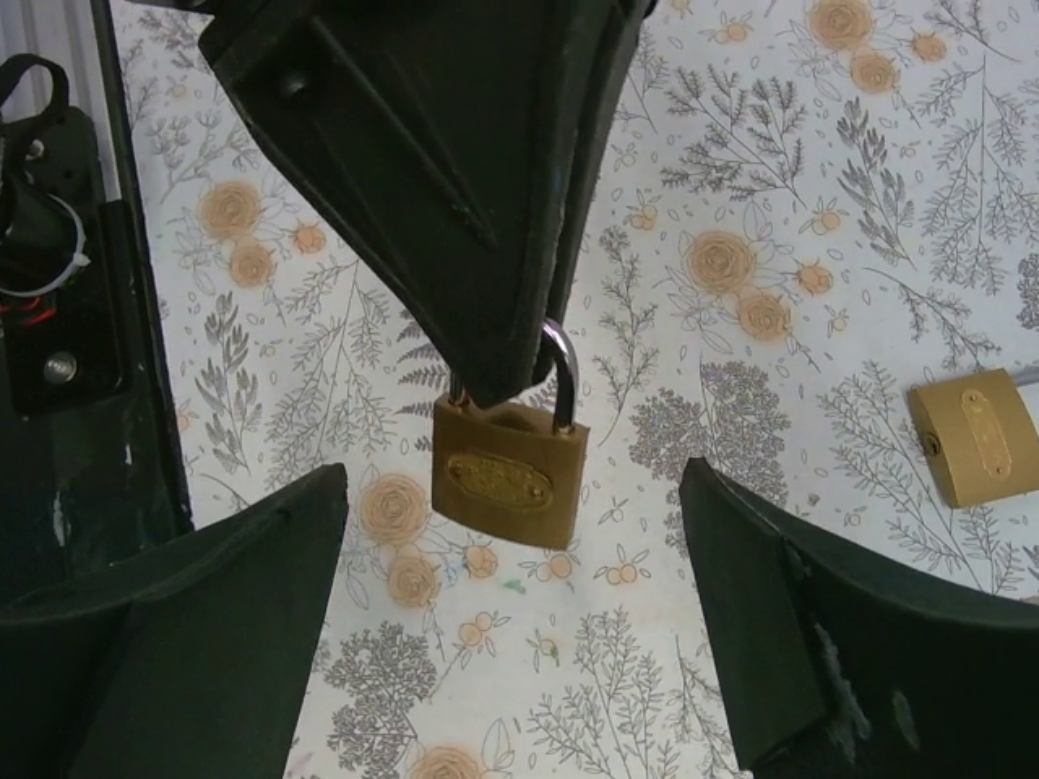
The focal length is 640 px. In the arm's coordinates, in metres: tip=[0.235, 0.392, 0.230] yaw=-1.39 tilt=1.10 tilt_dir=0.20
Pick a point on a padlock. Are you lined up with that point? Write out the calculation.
Padlock: pixel (510, 458)
Spot straight below the gripper: (514, 478)
Error right in the picture ≈ 0.000 m
Error up in the picture ≈ 0.004 m
Picture right, in the arm's axes = (cos(yaw), sin(yaw)) = (cos(-1.39), sin(-1.39)) = (0.180, -0.984)
Picture up, in the arm's axes = (-sin(yaw), cos(yaw)) = (0.984, 0.180)
Move = error right × picture right + error up × picture up = 0.000 × (0.180, -0.984) + 0.004 × (0.984, 0.180) = (0.004, 0.001) m
Goal = tip + move = (0.235, 0.392) + (0.004, 0.001) = (0.239, 0.393) m
Distance to move = √(0.004² + 0.001²) = 0.004 m
Lined up (within 0.02 m)? 0.004 < 0.02, so yes
